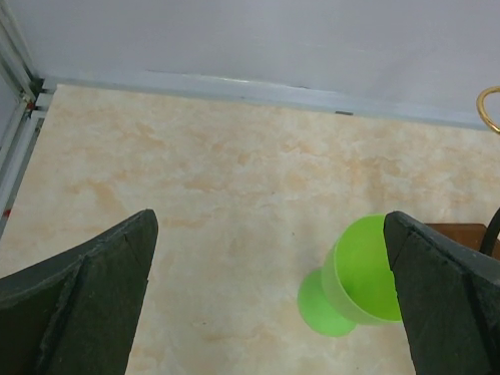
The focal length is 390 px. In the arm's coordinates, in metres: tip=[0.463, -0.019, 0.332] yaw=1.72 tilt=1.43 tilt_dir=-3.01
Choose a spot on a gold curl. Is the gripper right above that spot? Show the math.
Gold curl: at (489, 90)
Going straight down, the gripper lands at: (236, 342)
Gap right in the image ≈ 0.166 m
Gap up in the image ≈ 0.137 m
Image right, in the arm's axes = (cos(yaw), sin(yaw)) = (cos(1.72), sin(1.72)) = (-0.149, 0.989)
Image up, in the arm's axes = (-sin(yaw), cos(yaw)) = (-0.989, -0.149)
Move = gap right × image right + gap up × image up = 0.166 × (-0.149, 0.989) + 0.137 × (-0.989, -0.149) = (-0.160, 0.144) m
Goal = tip + move = (0.463, -0.019) + (-0.160, 0.144) = (0.303, 0.125) m
Length of the move = √((-0.160)² + 0.144²) = 0.215 m
Lined up (within 0.02 m)? 0.215 ≥ 0.02, so no
